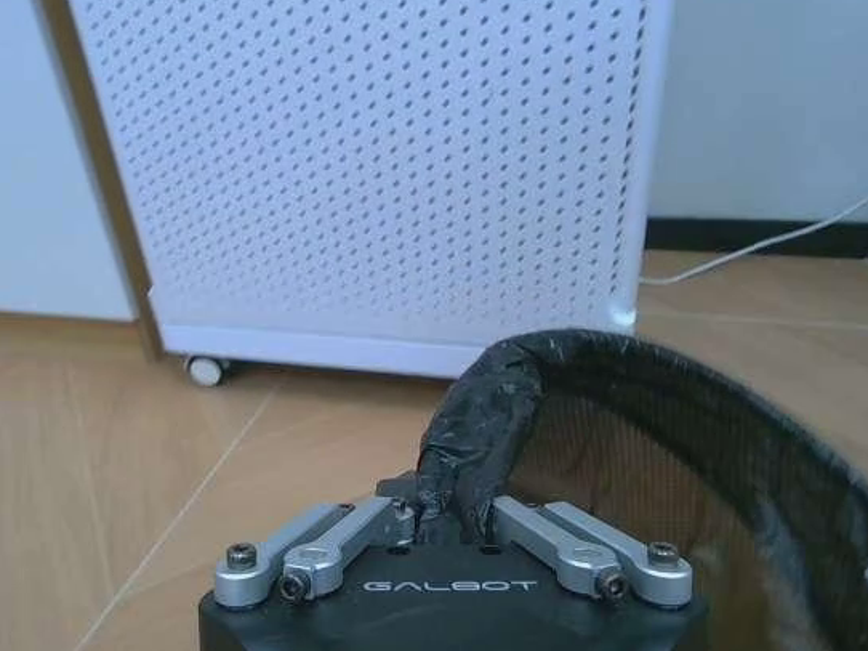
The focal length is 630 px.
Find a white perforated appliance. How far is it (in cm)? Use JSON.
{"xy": [383, 153], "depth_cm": 59.3}
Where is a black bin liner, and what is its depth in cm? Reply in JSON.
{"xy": [610, 424], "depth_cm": 27.2}
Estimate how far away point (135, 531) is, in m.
0.616
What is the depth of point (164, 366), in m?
0.872
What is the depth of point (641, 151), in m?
0.539
